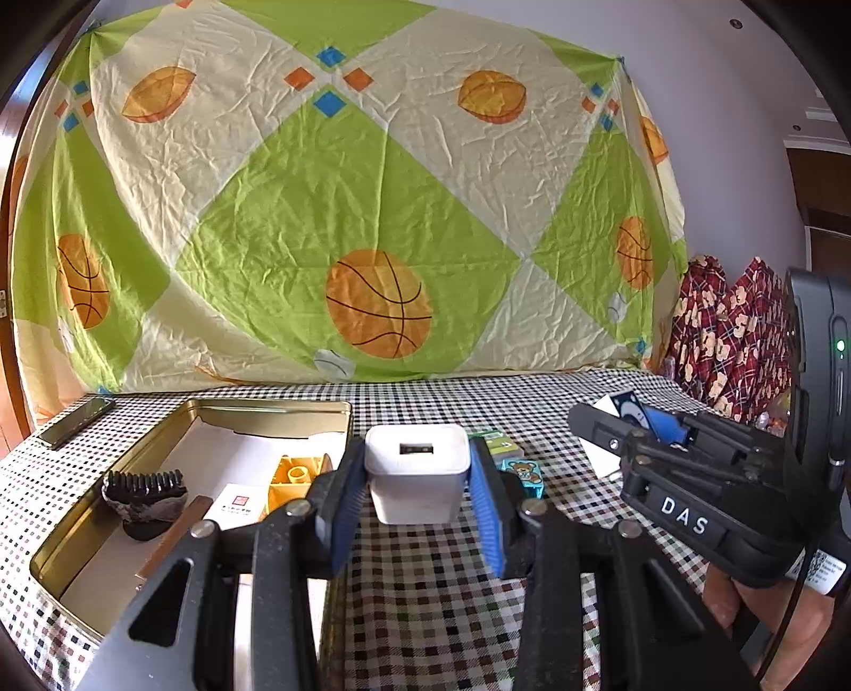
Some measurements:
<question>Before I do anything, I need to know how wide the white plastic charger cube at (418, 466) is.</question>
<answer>3.4 cm</answer>
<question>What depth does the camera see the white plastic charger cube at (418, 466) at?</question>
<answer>10.7 cm</answer>
